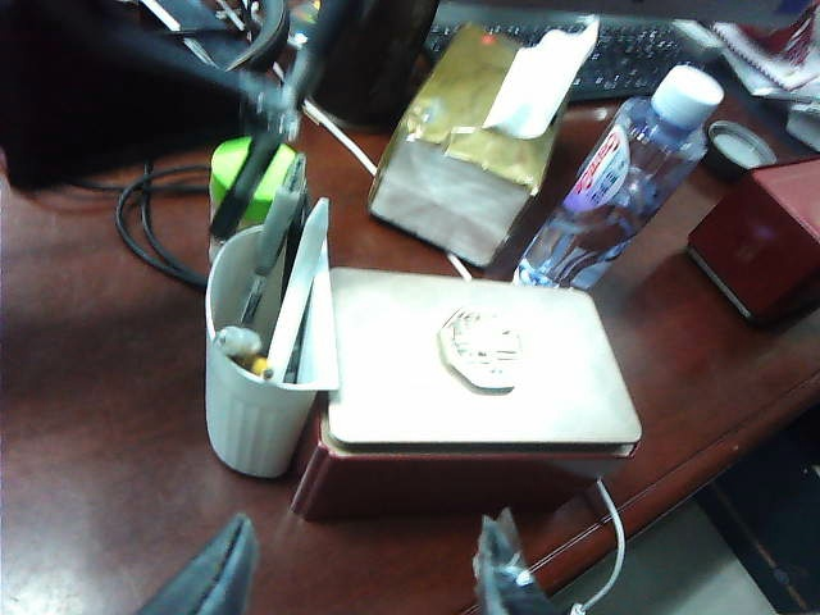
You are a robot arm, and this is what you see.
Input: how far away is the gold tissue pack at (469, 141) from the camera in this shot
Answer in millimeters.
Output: 385 millimeters
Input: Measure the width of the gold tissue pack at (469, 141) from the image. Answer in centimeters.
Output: 10.0 centimeters
